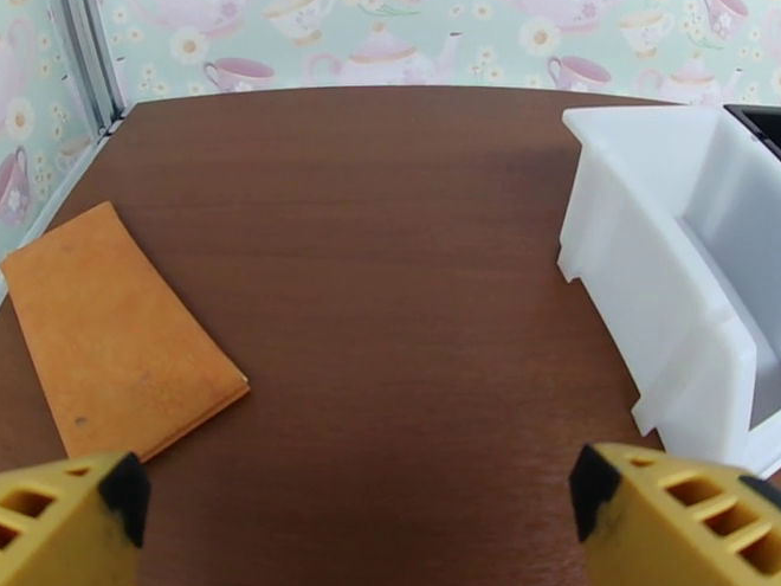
From the wrist cam's point of view, where is the white bin at (718, 335) relative to the gripper's aim, horizontally and vertically? (in centimetres)
Answer: right 11.6 cm, up 0.6 cm
The white bin at (718, 335): how far in front of the fingers, along the direction the hand points? (in centimetres)
Answer: about 3.6 cm
